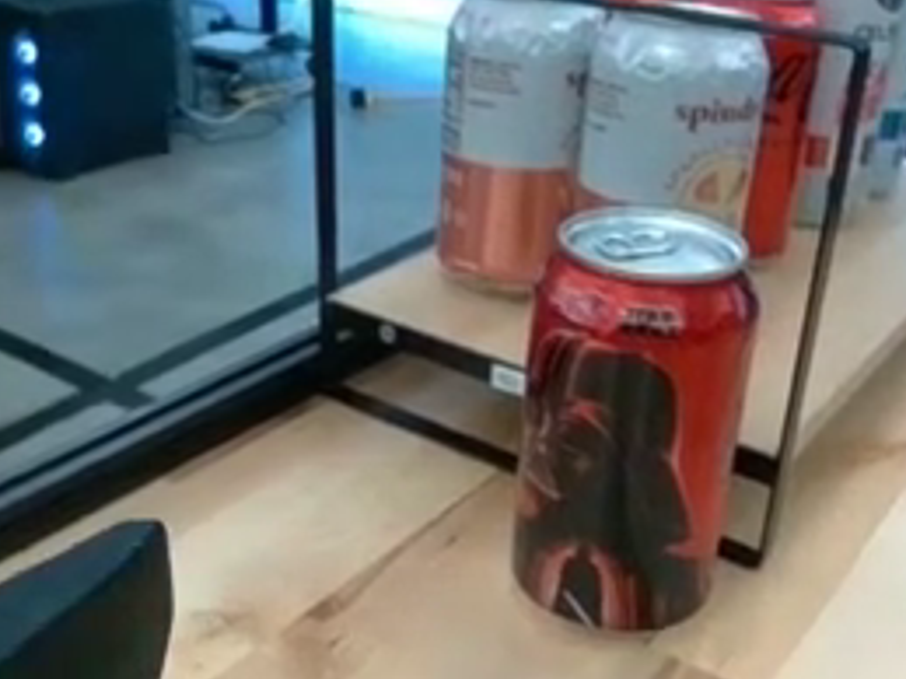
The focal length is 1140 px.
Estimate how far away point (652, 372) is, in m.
0.305
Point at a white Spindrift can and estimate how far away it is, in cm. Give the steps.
Location: (676, 71)
Opposite edges: (589, 99), (762, 123)
Size in the image = sqrt((762 - 589)^2 + (123 - 99)^2) = 175 px
Real size ≈ 6.0 cm
Depth = focal length * real size / size in the image = 1140 * 6.0 / 175 = 39.1 cm
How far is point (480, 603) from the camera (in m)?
0.354
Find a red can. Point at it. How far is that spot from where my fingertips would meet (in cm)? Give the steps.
Where the fingertips would meet: pixel (556, 568), depth ≈ 11.0 cm
Red can: pixel (645, 306), depth ≈ 30.2 cm
Forward = object depth - fingertip depth = 30.2 - 11.0 = 19.2 cm
Right of the fingertips ≈ 4.2 cm
Down from the fingertips ≈ -3.6 cm
Distance = sqrt(forward^2 + right^2 + down^2) = sqrt(19.2^2 + 4.2^2 + (-3.6)^2) = 20.0 cm
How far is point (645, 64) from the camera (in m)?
0.382
